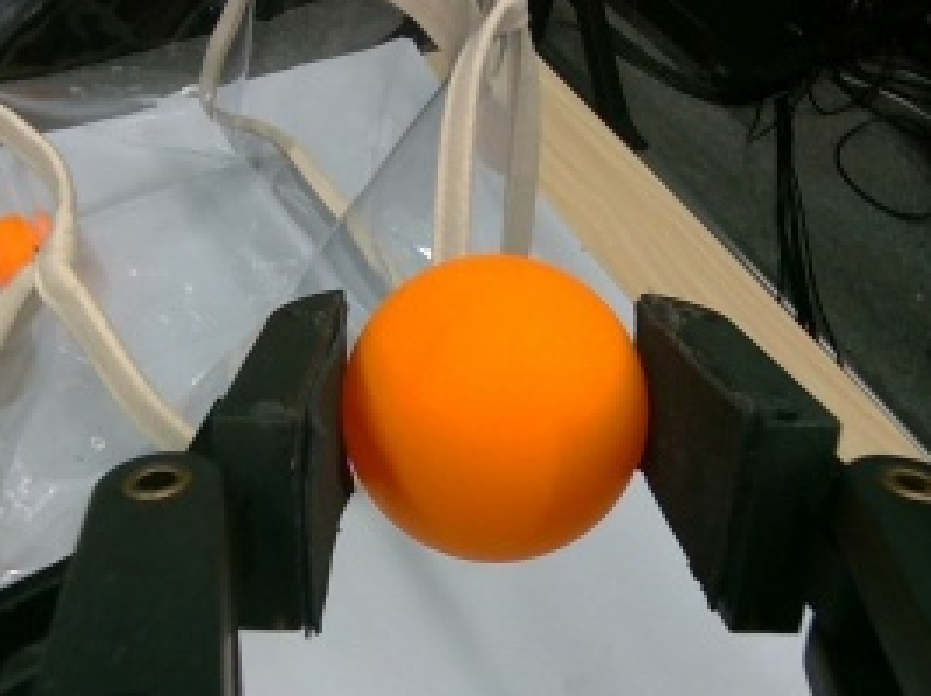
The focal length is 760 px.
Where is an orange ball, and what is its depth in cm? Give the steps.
Position in the image: (495, 403)
Edge pixels: (344, 409), (645, 409)
Size in pixels = 645 − 344 = 301 px
Physical size ≈ 3.5 cm
Depth = focal length × physical size / size in pixels = 760 × 3.5 / 301 = 8.8 cm
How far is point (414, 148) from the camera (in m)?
0.21
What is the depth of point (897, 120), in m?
1.59
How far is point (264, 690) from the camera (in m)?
0.28
